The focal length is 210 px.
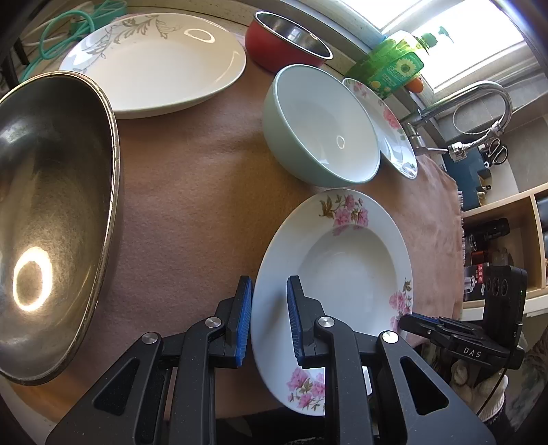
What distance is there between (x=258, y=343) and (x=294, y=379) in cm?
4.4

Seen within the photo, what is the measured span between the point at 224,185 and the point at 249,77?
0.137 metres

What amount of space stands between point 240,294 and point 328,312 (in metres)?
0.098

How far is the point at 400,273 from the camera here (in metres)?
0.199

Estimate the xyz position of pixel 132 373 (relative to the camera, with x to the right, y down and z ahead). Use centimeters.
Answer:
(-4.9, 5.2, 4.9)

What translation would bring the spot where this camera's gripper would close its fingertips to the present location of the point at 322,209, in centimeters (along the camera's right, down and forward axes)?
(4.0, -4.8, 2.6)

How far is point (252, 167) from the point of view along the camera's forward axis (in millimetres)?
164

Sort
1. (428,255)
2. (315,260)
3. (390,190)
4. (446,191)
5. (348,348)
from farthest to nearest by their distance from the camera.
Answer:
1. (446,191)
2. (428,255)
3. (390,190)
4. (315,260)
5. (348,348)

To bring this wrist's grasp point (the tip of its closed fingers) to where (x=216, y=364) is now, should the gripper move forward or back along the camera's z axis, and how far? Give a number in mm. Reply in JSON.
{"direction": "back", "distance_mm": 65}

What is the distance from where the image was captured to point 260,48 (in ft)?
0.546

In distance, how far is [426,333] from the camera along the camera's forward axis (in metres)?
0.154

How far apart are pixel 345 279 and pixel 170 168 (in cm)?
16.9

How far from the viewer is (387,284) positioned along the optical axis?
0.197 m

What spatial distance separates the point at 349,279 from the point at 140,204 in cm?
18.1

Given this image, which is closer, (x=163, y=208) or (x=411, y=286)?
(x=163, y=208)

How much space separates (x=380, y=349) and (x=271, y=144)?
13.8cm

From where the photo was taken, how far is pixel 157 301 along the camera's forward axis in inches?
4.40

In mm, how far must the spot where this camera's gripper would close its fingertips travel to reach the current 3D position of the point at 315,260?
46

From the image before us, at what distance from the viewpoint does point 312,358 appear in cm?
6.6

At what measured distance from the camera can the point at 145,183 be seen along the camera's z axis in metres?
0.122

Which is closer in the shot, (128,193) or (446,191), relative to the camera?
(128,193)

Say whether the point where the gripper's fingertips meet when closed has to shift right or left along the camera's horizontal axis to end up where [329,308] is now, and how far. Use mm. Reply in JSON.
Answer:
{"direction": "right", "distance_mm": 50}

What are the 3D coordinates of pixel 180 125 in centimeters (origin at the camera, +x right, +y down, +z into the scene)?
(-7.1, -8.0, 14.1)

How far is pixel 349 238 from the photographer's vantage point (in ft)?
0.586

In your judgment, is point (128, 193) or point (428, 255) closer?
point (128, 193)

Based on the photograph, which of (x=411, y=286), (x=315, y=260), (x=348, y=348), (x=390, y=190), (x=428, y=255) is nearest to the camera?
(x=348, y=348)

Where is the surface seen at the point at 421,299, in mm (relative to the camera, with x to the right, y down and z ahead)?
(252, 120, 268)
